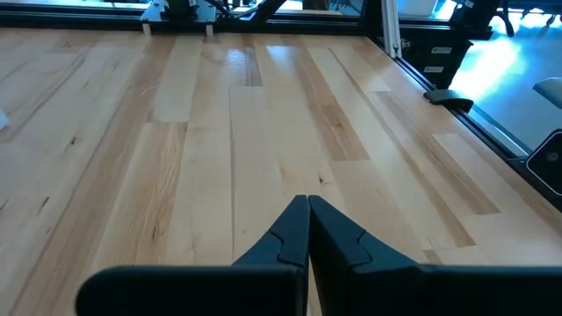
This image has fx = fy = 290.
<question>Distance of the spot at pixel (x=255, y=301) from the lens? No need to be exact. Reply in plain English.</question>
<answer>It's 36 mm away.</answer>
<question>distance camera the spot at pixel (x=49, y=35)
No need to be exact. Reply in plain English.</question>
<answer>479 mm.</answer>
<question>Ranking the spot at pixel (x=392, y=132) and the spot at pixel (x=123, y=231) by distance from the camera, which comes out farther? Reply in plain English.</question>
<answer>the spot at pixel (x=392, y=132)</answer>
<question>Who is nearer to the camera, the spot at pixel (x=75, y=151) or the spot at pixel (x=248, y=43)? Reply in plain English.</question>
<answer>It's the spot at pixel (x=75, y=151).</answer>
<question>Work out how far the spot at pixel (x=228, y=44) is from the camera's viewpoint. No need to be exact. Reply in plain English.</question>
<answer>504 mm, roughly.</answer>
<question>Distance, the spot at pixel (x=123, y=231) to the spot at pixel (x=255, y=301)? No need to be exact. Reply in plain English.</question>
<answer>roughly 203 mm</answer>
